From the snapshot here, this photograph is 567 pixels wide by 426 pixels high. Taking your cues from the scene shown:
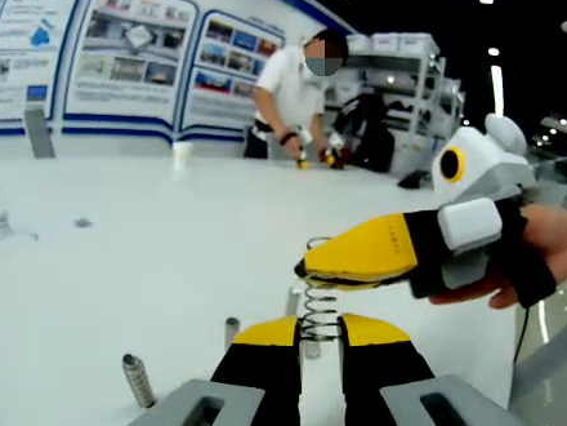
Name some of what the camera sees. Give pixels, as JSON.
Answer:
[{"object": "spring", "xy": [318, 289]}]

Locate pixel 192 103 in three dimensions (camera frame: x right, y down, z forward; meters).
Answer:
(-0.805, -0.914, 2.135)

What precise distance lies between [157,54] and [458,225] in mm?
2304

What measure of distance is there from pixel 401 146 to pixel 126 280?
8.413 ft

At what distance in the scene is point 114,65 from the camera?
59.97 inches

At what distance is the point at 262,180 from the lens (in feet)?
3.134

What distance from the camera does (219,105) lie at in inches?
91.50

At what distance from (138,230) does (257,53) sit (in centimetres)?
248.4

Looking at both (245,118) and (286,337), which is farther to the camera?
(245,118)

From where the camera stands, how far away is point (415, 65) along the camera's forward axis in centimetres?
197.9

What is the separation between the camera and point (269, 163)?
54.16 inches

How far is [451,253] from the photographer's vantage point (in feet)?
0.358

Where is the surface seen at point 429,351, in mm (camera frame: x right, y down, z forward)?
(160, 163, 250)

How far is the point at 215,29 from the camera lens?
1.943m

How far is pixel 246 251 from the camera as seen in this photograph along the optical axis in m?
0.440

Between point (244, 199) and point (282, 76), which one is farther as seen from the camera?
point (282, 76)

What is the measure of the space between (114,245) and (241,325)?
0.783 ft

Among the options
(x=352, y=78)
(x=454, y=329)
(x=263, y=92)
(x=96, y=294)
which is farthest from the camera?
(x=352, y=78)
